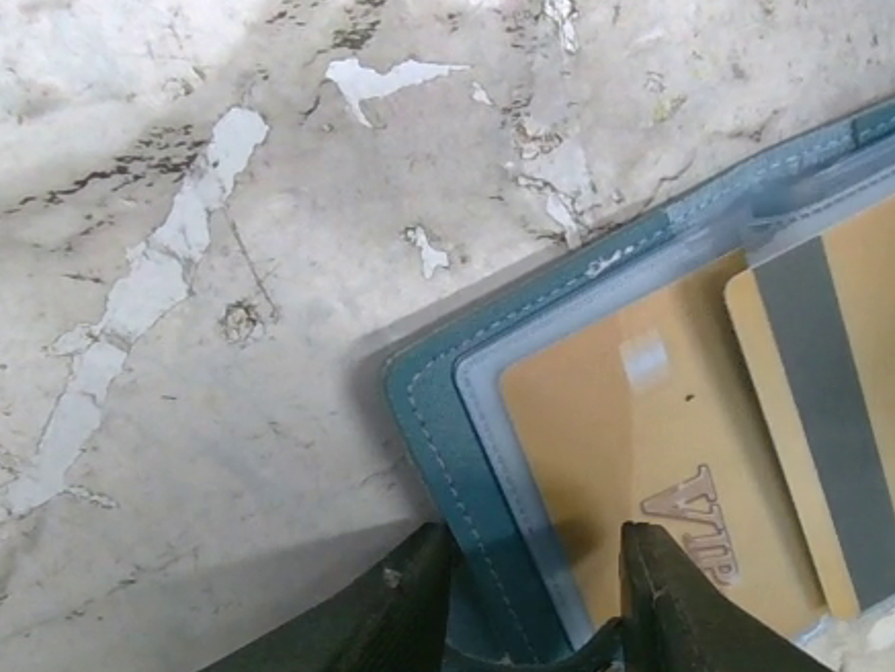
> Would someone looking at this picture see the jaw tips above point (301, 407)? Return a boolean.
False.
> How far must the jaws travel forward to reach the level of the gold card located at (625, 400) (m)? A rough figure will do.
Close to 0.02 meters.
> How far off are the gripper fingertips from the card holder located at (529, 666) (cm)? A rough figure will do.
I'd put it at 2 centimeters.
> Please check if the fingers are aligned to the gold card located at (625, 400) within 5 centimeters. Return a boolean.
True
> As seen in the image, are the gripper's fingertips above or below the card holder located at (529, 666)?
In the image, the gripper's fingertips are above the card holder located at (529, 666).
